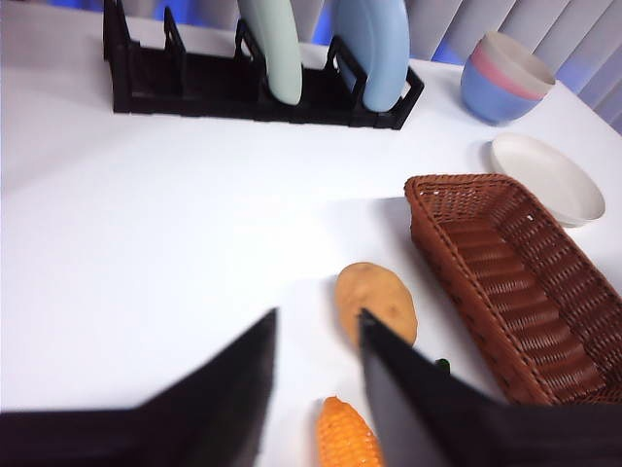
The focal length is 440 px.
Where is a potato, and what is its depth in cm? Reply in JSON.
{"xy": [367, 286], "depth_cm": 36.6}
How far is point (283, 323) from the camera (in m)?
0.39
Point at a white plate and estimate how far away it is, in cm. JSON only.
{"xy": [560, 184], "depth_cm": 73.2}
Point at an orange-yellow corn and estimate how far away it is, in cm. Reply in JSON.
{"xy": [346, 442], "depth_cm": 28.5}
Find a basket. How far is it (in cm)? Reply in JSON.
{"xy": [540, 311], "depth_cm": 47.8}
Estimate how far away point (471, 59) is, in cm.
76.6
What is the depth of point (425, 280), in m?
0.47
